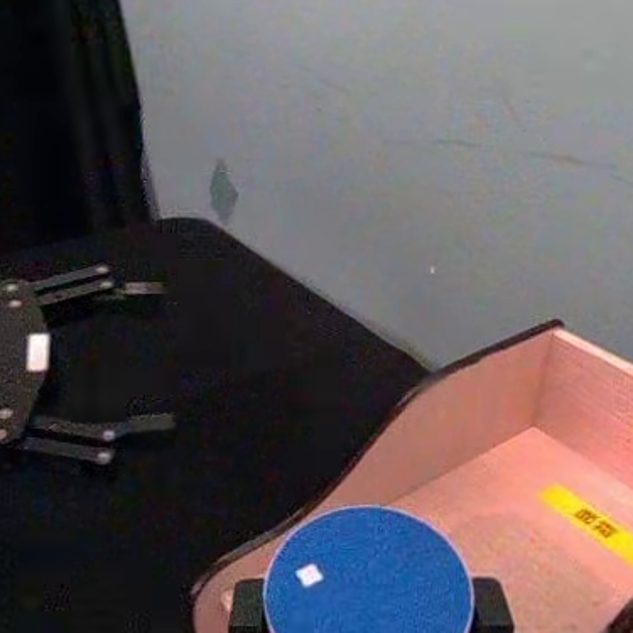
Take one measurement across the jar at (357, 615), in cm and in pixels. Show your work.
True span ~ 4.5 cm
Edge pixels: (268, 620), (473, 610)
Span in pixels = sqrt((473 - 268)**2 + (620 - 610)**2) = 205 px
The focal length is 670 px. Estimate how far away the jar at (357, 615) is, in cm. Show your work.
Distance = focal length * true span / span in pixels = 670 * 4.5 / 205 = 14.7 cm
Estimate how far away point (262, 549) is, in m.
0.25
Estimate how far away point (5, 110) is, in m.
0.78
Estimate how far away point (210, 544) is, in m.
0.37
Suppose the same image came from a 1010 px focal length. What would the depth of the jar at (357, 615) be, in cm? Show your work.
Distance = focal length * true span / span in pixels = 1010 * 4.5 / 205 = 22.2 cm
